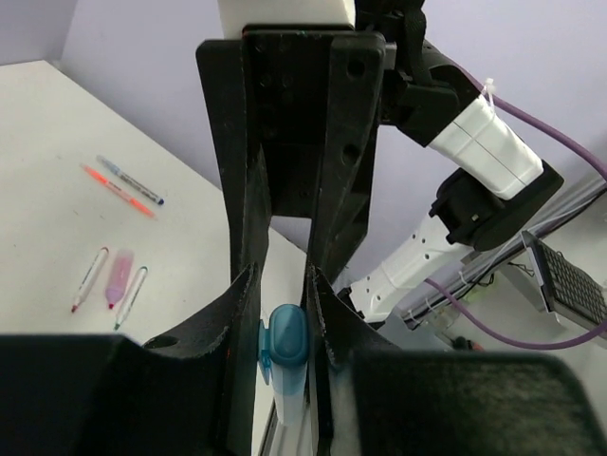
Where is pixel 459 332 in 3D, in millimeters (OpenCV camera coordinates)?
(451, 291, 1058)

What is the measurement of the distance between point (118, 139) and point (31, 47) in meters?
0.228

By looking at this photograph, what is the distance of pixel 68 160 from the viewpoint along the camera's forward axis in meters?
0.615

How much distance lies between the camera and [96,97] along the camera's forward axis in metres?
0.771

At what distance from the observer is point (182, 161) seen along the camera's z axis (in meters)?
0.858

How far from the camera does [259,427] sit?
92 mm

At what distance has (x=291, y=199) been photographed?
8.33 inches

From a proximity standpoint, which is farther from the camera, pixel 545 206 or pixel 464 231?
pixel 545 206

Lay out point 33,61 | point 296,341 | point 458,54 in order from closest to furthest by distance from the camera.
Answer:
1. point 296,341
2. point 458,54
3. point 33,61

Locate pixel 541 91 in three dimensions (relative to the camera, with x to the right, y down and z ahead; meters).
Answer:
(0.445, -0.258, 0.683)

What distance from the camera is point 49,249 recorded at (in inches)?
19.47

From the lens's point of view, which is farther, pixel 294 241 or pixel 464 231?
pixel 294 241

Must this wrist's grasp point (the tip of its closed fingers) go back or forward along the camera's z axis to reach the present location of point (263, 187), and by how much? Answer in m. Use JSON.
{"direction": "forward", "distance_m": 0.045}

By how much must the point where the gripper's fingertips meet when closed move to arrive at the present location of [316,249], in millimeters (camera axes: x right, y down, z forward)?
(12, -9, 12)

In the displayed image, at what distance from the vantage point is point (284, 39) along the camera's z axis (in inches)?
5.99

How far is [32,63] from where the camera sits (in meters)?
0.720

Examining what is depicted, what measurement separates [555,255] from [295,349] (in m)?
0.797

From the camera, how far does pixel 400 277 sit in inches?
21.11

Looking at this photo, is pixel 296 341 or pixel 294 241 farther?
pixel 294 241

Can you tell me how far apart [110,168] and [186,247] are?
0.651ft

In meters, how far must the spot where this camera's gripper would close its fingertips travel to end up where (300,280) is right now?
0.651

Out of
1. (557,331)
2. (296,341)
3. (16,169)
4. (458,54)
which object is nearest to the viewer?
(296,341)

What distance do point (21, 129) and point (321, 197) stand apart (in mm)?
654

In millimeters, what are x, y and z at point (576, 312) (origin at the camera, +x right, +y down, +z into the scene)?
(505, 150, 676)

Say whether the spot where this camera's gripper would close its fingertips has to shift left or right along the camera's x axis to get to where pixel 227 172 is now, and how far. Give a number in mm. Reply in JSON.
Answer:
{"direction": "left", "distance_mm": 28}

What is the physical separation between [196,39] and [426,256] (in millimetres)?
598

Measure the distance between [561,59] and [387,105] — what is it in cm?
61.0
